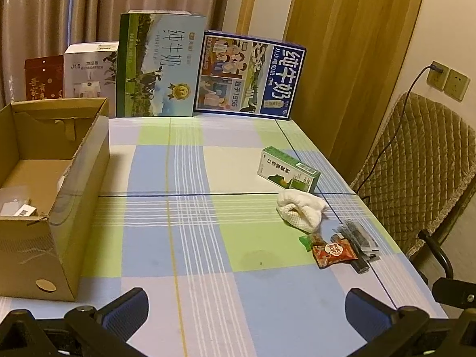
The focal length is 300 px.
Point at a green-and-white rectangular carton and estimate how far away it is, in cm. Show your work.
Pixel: (278, 168)
Edge pixels: (280, 186), (294, 158)
Size in the image = √((294 - 280)² + (186 - 158)²) = 31 px
True size ≈ 5.9 cm
Depth = focal length · true size / size in the image = 300 · 5.9 / 31 = 57.1 cm
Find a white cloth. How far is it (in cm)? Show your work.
Pixel: (298, 208)
Edge pixels: (277, 200), (321, 218)
Size in the image = √((321 - 277)² + (218 - 200)²) = 48 px
True size ≈ 8.1 cm
Depth = focal length · true size / size in the image = 300 · 8.1 / 48 = 50.6 cm
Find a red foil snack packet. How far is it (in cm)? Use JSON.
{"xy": [336, 251], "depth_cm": 44.3}
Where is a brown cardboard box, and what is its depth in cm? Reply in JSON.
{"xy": [27, 257], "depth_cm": 24.7}
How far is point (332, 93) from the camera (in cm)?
96.2
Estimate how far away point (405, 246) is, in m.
0.922
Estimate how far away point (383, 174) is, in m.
1.031
